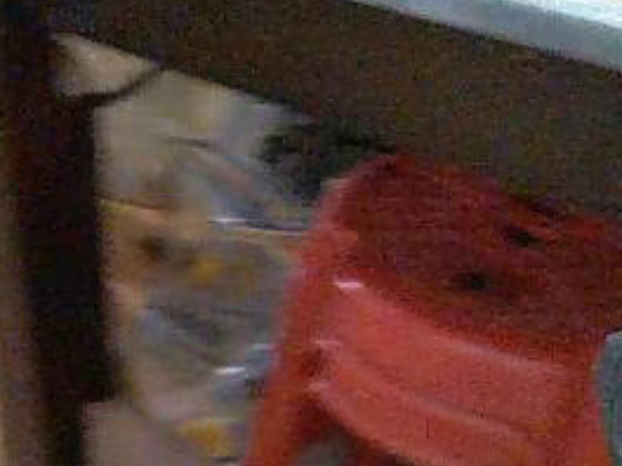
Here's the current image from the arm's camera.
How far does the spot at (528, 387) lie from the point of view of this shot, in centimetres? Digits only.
60.8

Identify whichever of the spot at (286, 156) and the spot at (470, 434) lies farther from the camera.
spot at (286, 156)

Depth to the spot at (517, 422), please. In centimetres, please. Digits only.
61.9

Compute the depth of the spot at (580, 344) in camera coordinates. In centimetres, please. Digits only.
60.9

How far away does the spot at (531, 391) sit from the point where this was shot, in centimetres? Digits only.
60.9

